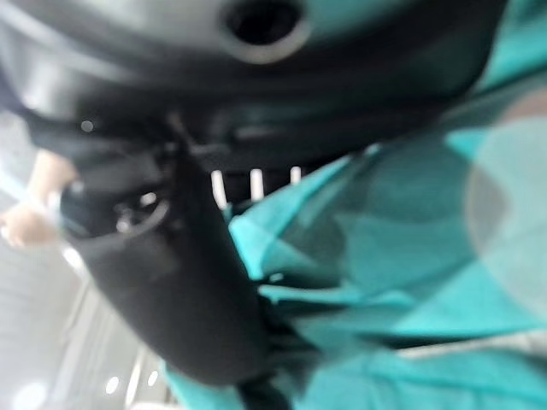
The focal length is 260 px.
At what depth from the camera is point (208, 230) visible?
7.6cm

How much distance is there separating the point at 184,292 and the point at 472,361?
9.2 centimetres

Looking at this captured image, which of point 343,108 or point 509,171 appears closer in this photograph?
point 343,108

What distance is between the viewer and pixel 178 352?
0.086 m

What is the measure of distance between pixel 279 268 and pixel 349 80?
0.069 metres

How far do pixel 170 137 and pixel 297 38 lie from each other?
39mm

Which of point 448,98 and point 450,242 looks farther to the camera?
point 450,242

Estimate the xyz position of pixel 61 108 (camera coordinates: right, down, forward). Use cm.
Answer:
(-5.0, -2.5, 6.0)

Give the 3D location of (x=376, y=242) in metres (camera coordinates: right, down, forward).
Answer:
(0.046, 0.012, 0.113)

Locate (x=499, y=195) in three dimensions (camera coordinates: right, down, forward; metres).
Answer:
(0.089, -0.007, 0.101)

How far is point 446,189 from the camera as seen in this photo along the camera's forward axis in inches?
4.27

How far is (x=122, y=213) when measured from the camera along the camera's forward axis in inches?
2.81

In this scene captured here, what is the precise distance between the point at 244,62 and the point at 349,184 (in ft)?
0.250

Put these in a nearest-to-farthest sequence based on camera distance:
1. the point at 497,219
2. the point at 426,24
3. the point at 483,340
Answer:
the point at 426,24 → the point at 483,340 → the point at 497,219

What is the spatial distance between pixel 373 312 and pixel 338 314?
0.039ft

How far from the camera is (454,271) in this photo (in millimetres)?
90

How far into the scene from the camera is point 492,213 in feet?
0.337

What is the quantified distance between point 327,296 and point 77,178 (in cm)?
9.0

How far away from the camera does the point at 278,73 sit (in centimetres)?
6.0

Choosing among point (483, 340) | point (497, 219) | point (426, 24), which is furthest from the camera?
point (497, 219)

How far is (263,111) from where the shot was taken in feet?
0.222

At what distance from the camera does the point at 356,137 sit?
0.267 ft

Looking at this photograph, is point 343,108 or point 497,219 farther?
point 497,219
